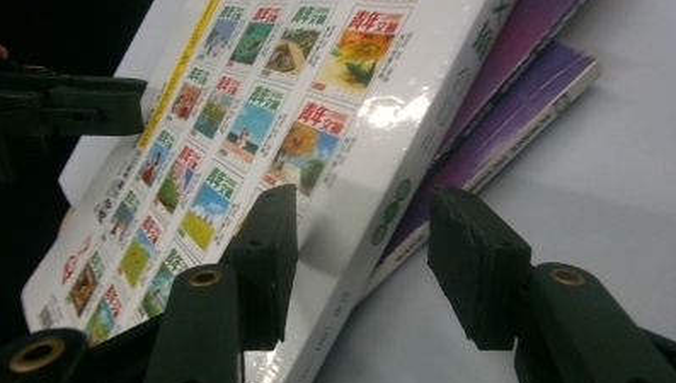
Question: Please determine whether point (452, 24) is closer to the camera than point (140, 234).
Answer: Yes

Question: Camera-to-point (452, 159) range? Roughly is fine. Use a full sentence.
Answer: In this image, the depth of point (452, 159) is roughly 12 centimeters.

Question: So which is further, point (395, 111) or point (281, 85)? Use a full sentence.
Answer: Depth comparison of point (395, 111) and point (281, 85): the farther is point (281, 85).

Question: So how far is point (521, 116) from point (140, 234)? Roughly is fine. Use a full sentence.
Answer: Taking depth into account, point (521, 116) and point (140, 234) are 16 centimeters apart.

Question: Straight-line distance, point (552, 171) to point (395, 111)? Roughly is fine. Use a full sentence.
Answer: Point (395, 111) lies at a distance from point (552, 171) of about 5 centimeters.

Question: If I'm looking through this camera, how far away is point (552, 171)? Roughly is fine. Use a full sentence.
Answer: Measured from the camera, point (552, 171) is 11 centimeters away.

Question: Is it more than 20 centimeters from the camera to point (521, 116)?
Answer: No

Question: Give an estimate of the distance between point (281, 85) and point (452, 24). Roughly is fine. Use a full sentence.
Answer: A straight line from point (281, 85) to point (452, 24) would be 7 centimeters long.

